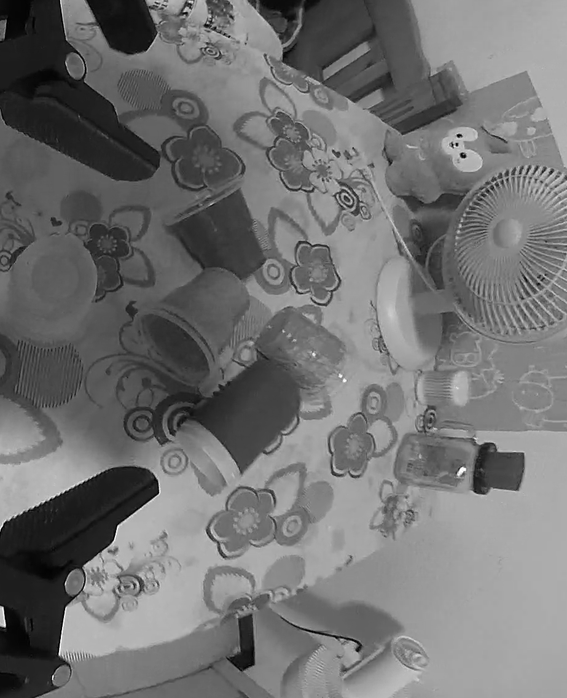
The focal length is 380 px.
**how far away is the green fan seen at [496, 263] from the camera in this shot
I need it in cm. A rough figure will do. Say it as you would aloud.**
Thirty-four centimetres

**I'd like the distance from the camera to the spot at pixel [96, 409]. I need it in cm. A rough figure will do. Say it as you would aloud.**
Twenty-seven centimetres

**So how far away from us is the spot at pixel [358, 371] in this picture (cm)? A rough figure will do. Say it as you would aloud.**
Forty-eight centimetres

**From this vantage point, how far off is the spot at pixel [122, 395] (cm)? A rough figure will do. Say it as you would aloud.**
Twenty-nine centimetres

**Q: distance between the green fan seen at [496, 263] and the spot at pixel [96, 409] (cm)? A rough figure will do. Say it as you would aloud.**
Forty centimetres

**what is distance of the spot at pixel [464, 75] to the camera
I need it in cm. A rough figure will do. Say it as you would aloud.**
Fifty-two centimetres

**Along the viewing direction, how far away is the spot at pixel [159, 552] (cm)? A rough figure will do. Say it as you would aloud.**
Thirty centimetres

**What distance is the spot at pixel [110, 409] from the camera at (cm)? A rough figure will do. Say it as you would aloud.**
Twenty-eight centimetres

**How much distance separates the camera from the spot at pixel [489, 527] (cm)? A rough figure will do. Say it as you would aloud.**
Fifty-three centimetres

